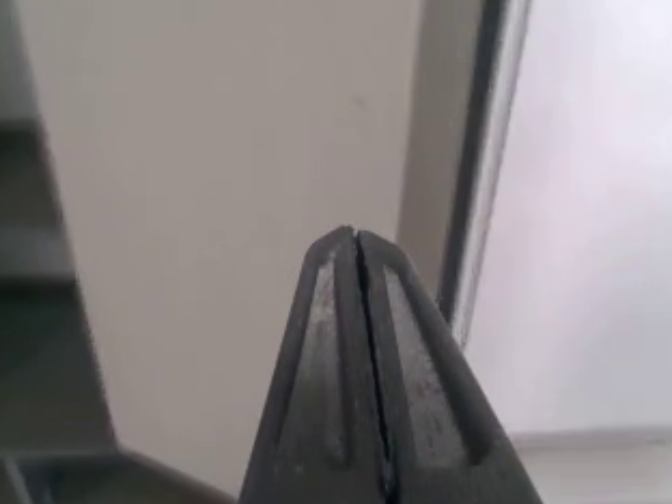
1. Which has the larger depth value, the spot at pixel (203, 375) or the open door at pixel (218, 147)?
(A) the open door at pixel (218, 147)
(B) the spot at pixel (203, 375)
(B) the spot at pixel (203, 375)
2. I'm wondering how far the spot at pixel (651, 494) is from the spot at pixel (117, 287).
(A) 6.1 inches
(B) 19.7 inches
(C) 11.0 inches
(B) 19.7 inches
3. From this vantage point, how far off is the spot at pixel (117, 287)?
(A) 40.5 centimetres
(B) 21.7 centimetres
(A) 40.5 centimetres
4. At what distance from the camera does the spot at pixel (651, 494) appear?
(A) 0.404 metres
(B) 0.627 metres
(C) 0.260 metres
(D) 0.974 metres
(B) 0.627 metres
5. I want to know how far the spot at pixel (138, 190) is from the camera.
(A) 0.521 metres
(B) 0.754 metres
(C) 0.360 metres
(C) 0.360 metres
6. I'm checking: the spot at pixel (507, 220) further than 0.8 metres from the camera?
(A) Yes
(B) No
(B) No
